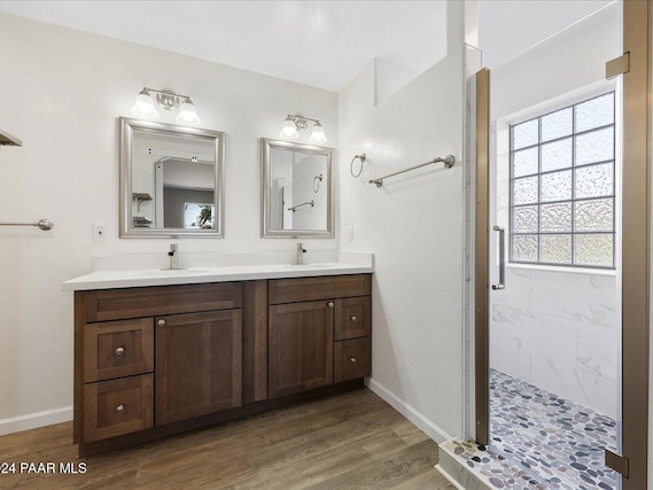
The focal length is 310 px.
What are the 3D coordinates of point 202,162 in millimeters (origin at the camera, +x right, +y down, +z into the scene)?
(-907, -609, 2311)

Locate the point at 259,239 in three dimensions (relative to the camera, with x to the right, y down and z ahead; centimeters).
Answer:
(-53, -5, 251)

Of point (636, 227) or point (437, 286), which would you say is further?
point (437, 286)

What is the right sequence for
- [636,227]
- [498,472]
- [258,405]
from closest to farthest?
1. [636,227]
2. [498,472]
3. [258,405]

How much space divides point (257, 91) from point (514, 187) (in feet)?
7.33

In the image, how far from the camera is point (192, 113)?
2.18 meters

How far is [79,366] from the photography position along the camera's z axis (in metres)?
1.55

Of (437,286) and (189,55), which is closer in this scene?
(437,286)

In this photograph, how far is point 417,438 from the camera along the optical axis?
1.71m

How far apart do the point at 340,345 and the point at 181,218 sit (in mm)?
1463

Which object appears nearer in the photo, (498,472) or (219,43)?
(498,472)

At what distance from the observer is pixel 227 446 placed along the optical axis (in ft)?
5.55

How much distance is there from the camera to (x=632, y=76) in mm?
902

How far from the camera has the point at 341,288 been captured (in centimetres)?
221

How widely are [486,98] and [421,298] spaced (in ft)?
3.60

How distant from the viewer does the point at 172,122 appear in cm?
223

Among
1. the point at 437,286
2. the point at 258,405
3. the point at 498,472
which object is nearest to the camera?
the point at 498,472

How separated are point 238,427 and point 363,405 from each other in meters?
0.81

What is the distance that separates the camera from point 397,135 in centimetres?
200

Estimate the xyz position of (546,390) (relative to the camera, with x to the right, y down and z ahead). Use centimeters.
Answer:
(156, 103, 210)

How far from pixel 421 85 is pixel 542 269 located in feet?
5.02

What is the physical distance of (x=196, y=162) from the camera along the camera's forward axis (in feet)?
7.53

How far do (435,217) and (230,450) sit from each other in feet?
5.49
